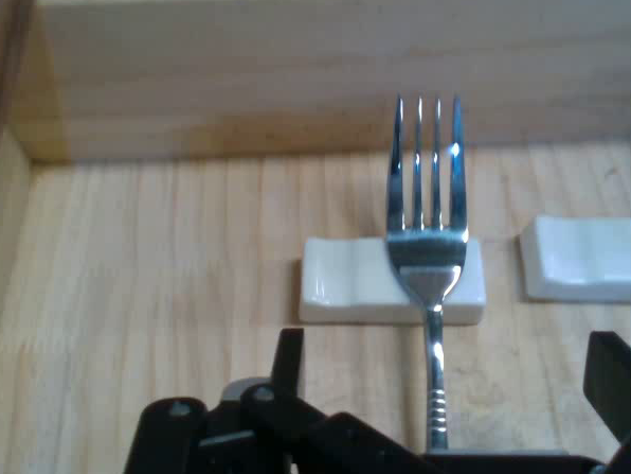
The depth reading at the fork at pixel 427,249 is 25.4 cm.
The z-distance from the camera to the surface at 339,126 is 29.1 cm.
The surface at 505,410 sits 24.4 cm from the camera.
